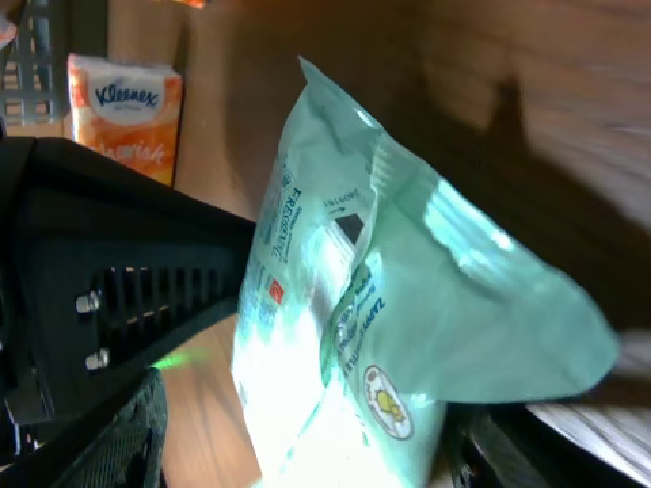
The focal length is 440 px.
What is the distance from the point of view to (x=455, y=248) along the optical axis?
0.254 ft

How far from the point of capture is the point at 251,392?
0.444 feet

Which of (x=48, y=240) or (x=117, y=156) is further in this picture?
(x=117, y=156)

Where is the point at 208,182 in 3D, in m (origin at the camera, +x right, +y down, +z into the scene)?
(-0.056, -0.029, 0.207)

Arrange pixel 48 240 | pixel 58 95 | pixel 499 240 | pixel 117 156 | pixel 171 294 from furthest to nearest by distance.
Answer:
pixel 58 95 → pixel 117 156 → pixel 171 294 → pixel 48 240 → pixel 499 240

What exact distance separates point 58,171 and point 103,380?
0.196ft

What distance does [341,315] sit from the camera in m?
0.092

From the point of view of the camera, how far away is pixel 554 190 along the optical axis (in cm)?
7.8

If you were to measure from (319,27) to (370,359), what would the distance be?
9.4 centimetres

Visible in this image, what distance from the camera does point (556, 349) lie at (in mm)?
69

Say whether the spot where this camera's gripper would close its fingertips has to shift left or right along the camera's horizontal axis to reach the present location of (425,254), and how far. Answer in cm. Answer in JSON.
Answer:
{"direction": "right", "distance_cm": 2.4}

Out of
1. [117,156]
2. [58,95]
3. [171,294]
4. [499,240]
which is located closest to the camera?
[499,240]

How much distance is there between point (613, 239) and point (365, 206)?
4.1 centimetres

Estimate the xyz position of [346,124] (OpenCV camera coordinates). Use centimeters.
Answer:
(0.4, -2.6, 9.5)

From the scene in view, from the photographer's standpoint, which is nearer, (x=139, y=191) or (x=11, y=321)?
(x=11, y=321)

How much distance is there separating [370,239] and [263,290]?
0.043 m

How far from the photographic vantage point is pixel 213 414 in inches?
9.26

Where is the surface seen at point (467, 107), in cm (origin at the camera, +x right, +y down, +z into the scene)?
(2.8, -2.7, 9.0)

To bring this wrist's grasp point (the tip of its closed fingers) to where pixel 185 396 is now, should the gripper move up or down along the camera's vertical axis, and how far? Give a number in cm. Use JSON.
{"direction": "down", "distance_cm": 6.4}

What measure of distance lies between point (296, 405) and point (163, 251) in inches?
2.10

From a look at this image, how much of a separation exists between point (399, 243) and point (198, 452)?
24.0 cm

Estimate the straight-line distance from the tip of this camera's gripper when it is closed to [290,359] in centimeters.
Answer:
1.7

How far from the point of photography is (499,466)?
7.5 centimetres

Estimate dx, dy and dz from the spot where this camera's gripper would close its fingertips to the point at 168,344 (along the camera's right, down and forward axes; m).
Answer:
(-0.041, -0.004, 0.035)

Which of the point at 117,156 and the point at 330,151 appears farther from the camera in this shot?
the point at 117,156

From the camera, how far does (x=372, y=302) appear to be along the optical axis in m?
0.085

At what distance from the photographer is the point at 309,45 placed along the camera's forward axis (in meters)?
0.130
